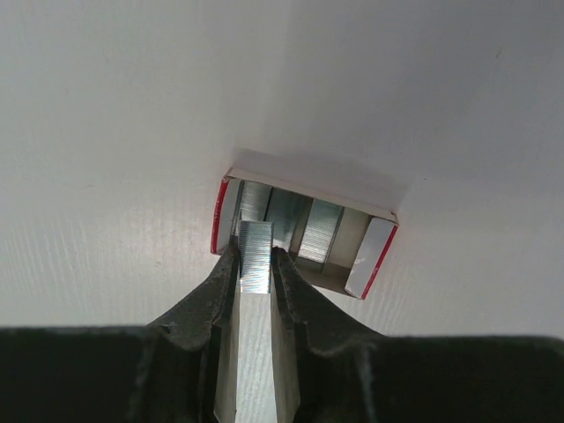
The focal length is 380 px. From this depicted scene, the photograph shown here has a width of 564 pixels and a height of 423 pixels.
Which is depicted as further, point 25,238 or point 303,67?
point 25,238

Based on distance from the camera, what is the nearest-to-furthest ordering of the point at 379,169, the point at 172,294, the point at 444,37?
1. the point at 444,37
2. the point at 379,169
3. the point at 172,294

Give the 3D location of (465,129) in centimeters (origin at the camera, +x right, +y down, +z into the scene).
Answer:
(6.2, -2.8, 13.1)

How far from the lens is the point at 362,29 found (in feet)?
0.40

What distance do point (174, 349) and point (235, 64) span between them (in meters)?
0.12

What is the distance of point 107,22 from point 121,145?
0.156 feet

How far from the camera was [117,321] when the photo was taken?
8.10 inches

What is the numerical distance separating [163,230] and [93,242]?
41 mm

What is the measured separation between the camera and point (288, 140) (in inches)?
5.65

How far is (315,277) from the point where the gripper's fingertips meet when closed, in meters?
0.03

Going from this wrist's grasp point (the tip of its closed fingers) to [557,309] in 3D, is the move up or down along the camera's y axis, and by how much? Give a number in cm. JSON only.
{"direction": "down", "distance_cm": 2.2}

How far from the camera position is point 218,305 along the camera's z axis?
8.8cm

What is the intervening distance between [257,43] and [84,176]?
0.327 feet

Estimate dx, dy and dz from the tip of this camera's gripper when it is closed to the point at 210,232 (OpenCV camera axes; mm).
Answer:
(-22, -8, 20)

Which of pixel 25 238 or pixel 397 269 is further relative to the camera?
pixel 25 238

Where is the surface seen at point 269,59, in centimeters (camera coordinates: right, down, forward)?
(-0.5, -5.3, 13.2)

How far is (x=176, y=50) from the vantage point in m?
0.14

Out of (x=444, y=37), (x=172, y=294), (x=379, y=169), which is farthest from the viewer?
(x=172, y=294)

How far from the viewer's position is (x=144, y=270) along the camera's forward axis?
18.6 centimetres

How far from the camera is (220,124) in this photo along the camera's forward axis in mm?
146

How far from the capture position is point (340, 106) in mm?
135

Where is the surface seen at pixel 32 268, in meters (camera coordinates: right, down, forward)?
(-0.138, 0.031, 0.201)

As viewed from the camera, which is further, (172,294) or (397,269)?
(172,294)

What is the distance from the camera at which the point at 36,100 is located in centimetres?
15.5

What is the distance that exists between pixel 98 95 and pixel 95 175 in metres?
0.04

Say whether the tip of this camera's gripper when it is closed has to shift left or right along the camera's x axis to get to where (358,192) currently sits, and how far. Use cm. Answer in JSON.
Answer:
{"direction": "right", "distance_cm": 4.0}

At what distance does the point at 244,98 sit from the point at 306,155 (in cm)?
3.1
